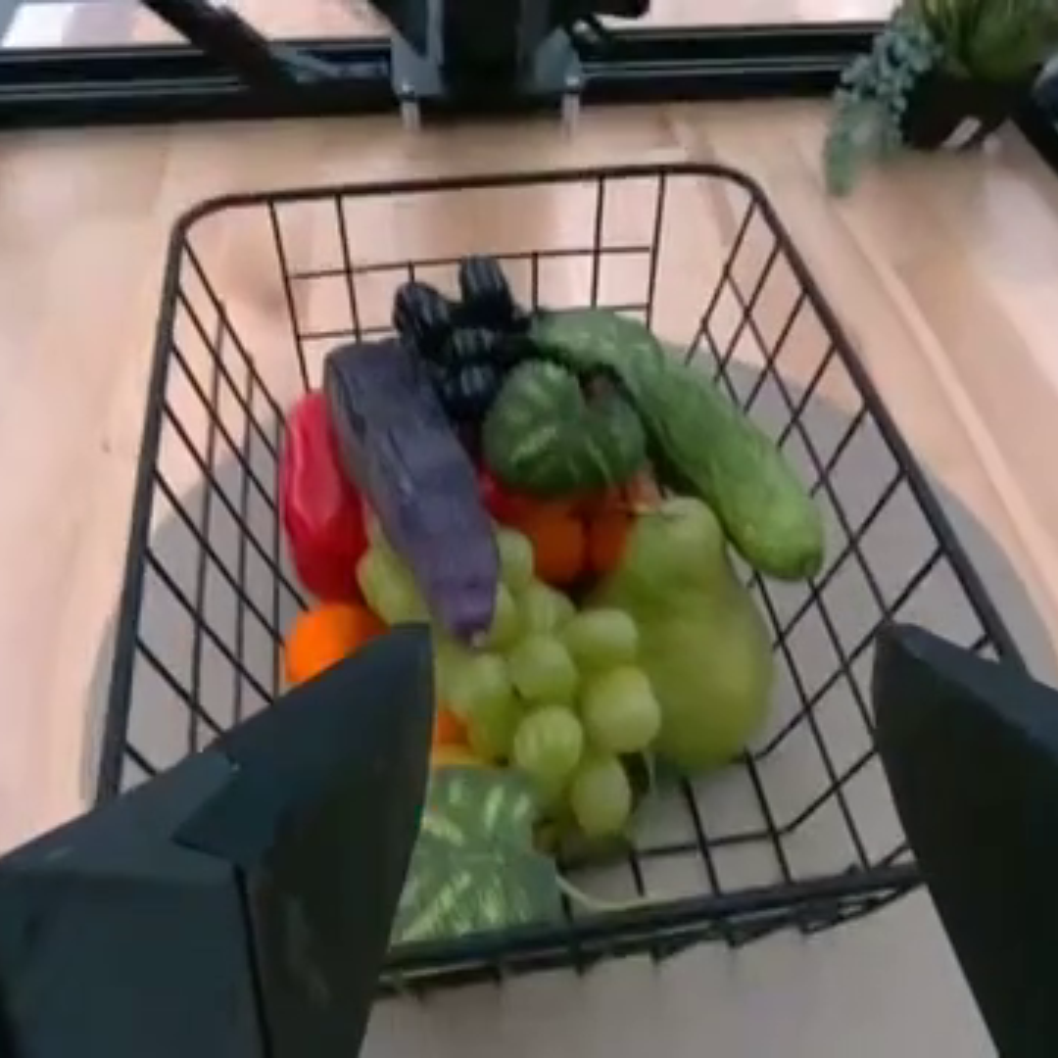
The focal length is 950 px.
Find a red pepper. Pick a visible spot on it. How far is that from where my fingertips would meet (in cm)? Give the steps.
Where the fingertips would meet: pixel (642, 686), depth ≈ 10.9 cm
Red pepper: pixel (324, 512), depth ≈ 33.7 cm
Forward = object depth − fingertip depth = 33.7 − 10.9 = 22.8 cm
Right of the fingertips ≈ -9.1 cm
Down from the fingertips ≈ -2.3 cm
Distance = √(forward² + right² + down²) = √(22.8² + (-9.1)² + (-2.3)²) = 24.7 cm
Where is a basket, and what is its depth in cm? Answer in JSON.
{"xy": [768, 853], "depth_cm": 33.0}
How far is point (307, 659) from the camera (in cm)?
32.2
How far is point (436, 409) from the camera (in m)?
0.306
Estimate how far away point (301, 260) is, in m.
0.536
